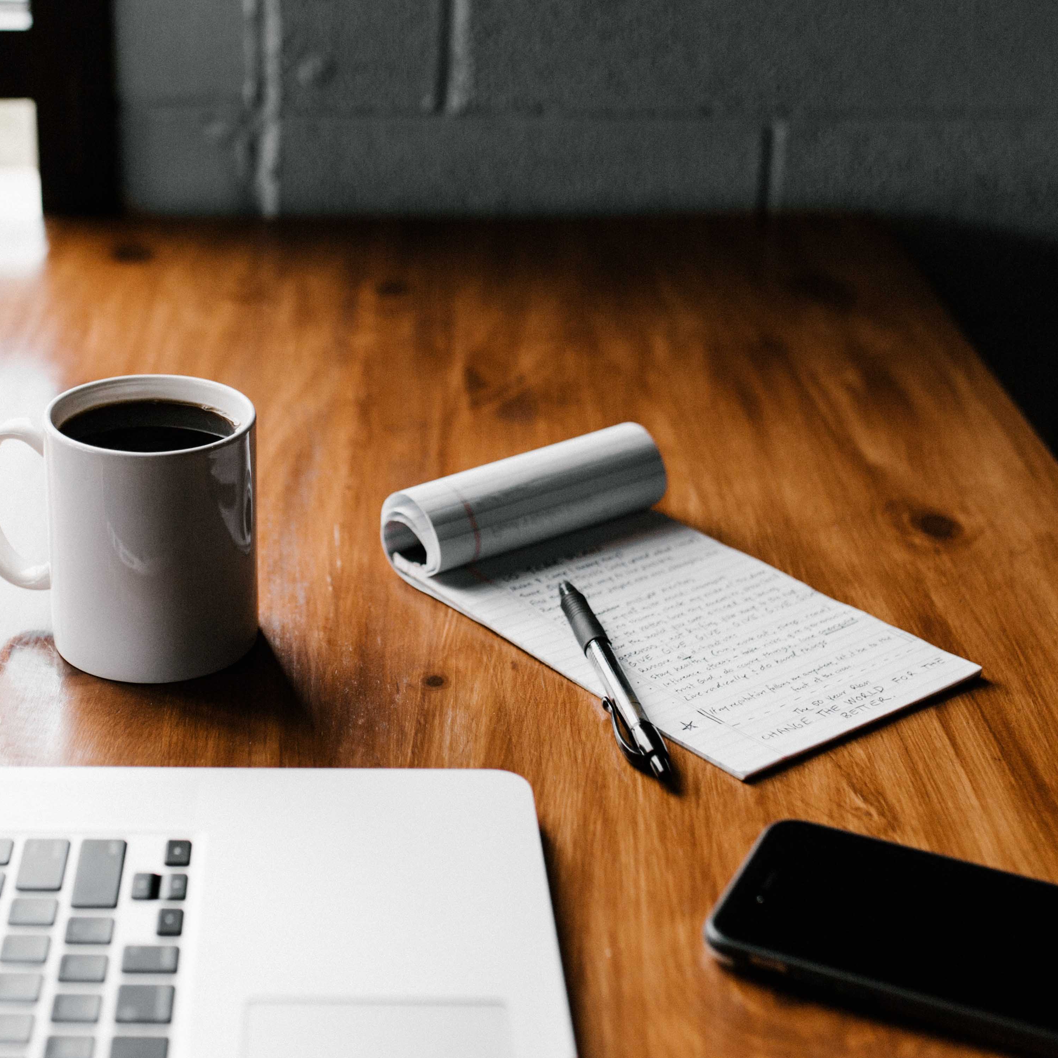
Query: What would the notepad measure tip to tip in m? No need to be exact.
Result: 0.19
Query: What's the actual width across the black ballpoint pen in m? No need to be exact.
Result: 0.01
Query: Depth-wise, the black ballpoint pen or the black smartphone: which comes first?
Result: black smartphone
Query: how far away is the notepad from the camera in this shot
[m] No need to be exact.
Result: 0.70
